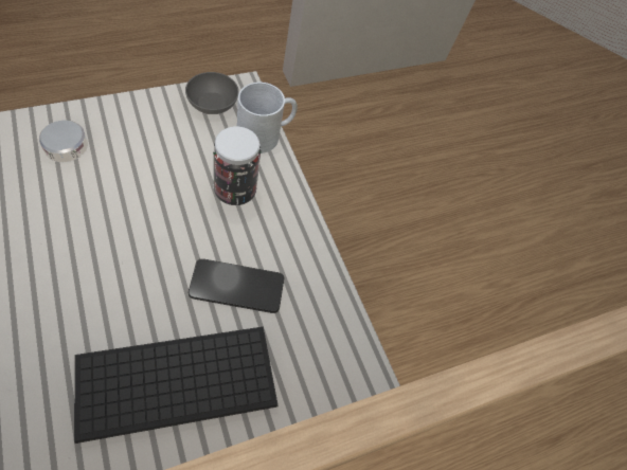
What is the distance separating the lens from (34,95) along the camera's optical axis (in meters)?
1.812

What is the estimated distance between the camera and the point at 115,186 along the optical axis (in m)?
0.895

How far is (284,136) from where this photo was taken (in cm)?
103.2

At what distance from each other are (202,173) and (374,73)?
4.850 feet

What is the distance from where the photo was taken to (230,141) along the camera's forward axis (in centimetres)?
82.0

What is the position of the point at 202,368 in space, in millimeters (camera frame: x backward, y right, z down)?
(-736, -175, 211)

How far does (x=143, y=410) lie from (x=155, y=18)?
78.36 inches

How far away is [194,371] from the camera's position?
2.411 feet

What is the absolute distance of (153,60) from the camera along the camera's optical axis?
2.015 m

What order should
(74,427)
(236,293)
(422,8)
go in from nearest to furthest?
1. (74,427)
2. (236,293)
3. (422,8)

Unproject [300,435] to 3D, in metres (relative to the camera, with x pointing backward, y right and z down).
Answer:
(-0.212, -0.006, 0.090)

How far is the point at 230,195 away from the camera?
0.884m

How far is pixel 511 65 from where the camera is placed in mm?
2387

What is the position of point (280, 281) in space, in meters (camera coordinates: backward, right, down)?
(-0.846, -0.061, 0.082)

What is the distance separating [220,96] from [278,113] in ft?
0.679

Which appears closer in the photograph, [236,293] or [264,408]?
[264,408]

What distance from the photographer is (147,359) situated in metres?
0.730

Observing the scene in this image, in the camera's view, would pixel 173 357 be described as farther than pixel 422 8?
No

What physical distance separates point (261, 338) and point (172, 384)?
0.158 metres

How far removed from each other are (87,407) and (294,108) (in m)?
0.668

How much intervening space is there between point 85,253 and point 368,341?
1.705 feet

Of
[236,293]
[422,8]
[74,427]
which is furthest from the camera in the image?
[422,8]
